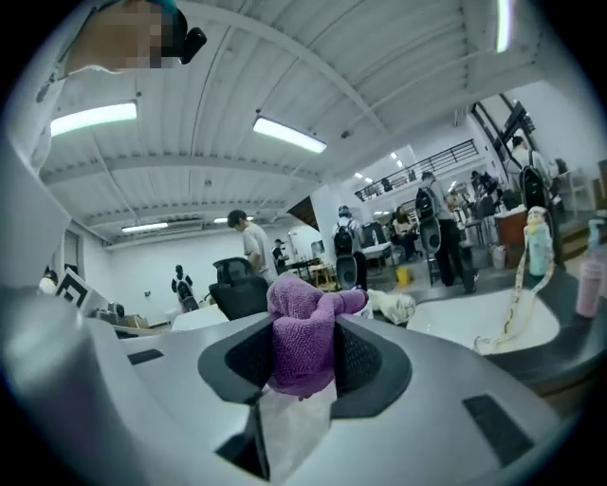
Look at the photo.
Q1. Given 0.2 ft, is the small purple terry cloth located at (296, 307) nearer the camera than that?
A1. No

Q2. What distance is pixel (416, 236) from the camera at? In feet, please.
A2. 8.3 ft

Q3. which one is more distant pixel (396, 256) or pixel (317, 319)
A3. Pixel (396, 256)

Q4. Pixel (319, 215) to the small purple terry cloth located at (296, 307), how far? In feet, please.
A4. 12.8 ft

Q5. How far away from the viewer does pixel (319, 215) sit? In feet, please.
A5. 12.7 ft

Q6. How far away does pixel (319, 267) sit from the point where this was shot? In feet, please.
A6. 8.9 ft

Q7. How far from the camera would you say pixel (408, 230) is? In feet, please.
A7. 8.7 ft

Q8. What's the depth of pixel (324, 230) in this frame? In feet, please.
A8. 12.6 ft

